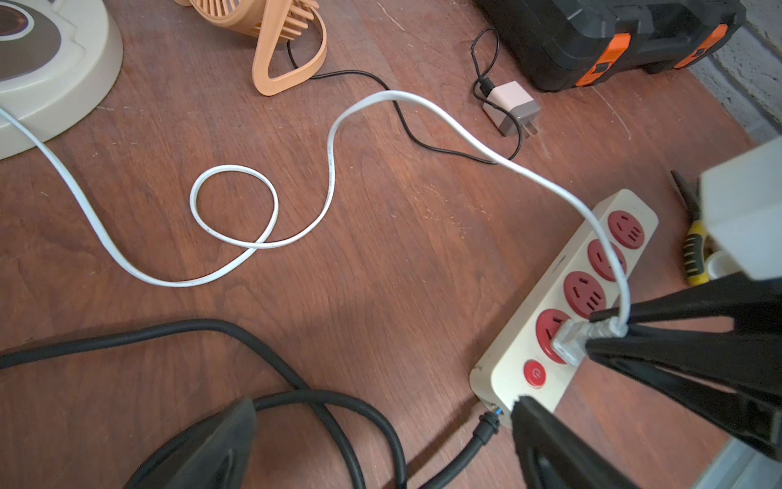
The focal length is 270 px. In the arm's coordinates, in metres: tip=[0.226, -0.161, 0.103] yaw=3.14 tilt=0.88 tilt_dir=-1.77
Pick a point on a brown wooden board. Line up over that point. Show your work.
Brown wooden board: pixel (381, 253)
Spot straight below the gripper: (353, 389)
Offset right in the picture ≈ 0.018 m
Offset up in the picture ≈ 0.090 m
Picture right, in the arm's axes = (cos(yaw), sin(yaw)) = (cos(3.14), sin(3.14)) = (-1.000, 0.002)
Picture up, in the arm's axes = (-sin(yaw), cos(yaw)) = (-0.002, -1.000)
Move = offset right * picture right + offset up * picture up = 0.018 * (-1.000, 0.002) + 0.090 * (-0.002, -1.000) = (-0.018, -0.090) m
New position = tip + move = (0.226, -0.161) + (-0.018, -0.090) = (0.208, -0.251) m
Length of the move = sqrt((-0.018)^2 + (-0.090)^2) = 0.092 m
Lined up to begin with (within 0.02 m)? 0.092 >= 0.02, so no
